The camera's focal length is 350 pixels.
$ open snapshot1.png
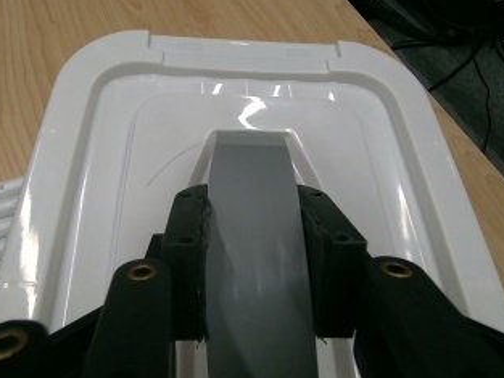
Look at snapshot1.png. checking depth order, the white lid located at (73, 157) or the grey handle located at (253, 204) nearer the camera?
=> The grey handle.
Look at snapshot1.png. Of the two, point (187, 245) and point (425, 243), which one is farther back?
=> Point (425, 243).
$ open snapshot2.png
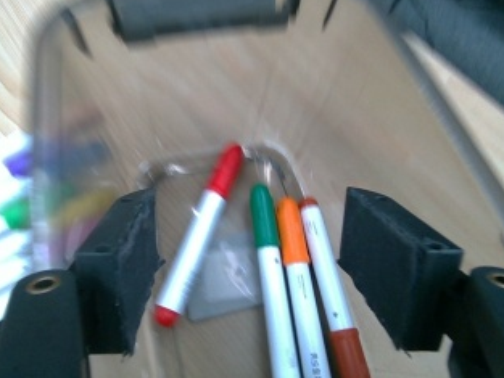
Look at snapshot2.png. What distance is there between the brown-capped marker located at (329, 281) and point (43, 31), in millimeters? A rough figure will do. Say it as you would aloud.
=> Two hundred three millimetres.
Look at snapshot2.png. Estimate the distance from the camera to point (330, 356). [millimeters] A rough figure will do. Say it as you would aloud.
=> Two hundred nine millimetres.
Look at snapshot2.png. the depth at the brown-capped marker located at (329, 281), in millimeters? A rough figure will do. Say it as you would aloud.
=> Two hundred twenty-four millimetres.
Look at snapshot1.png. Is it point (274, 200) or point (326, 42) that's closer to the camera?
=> Point (274, 200).
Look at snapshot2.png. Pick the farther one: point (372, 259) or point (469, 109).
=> Point (469, 109).
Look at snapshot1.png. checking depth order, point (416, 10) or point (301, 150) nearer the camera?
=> Point (301, 150).
